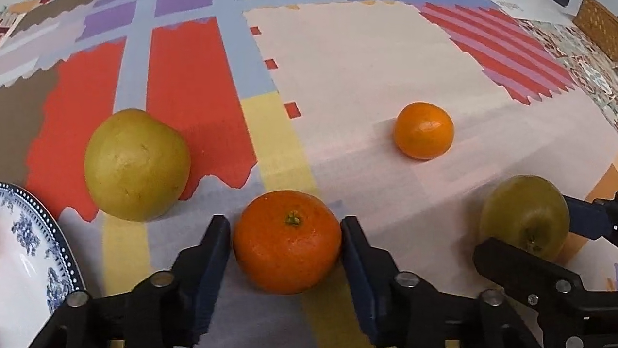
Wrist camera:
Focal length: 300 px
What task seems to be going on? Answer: The gripper seems to be picking up a piece of fruit.
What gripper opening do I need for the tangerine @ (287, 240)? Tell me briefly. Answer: 38 millimetres wide.
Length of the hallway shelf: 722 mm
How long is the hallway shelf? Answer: The hallway shelf is 722 mm long.
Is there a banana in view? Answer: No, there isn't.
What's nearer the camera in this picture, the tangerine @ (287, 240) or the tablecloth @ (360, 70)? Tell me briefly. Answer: The tangerine, by the look of it.
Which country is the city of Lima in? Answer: Lima is in Peru.
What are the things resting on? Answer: They are on a table covered with a colorful patterned cloth.
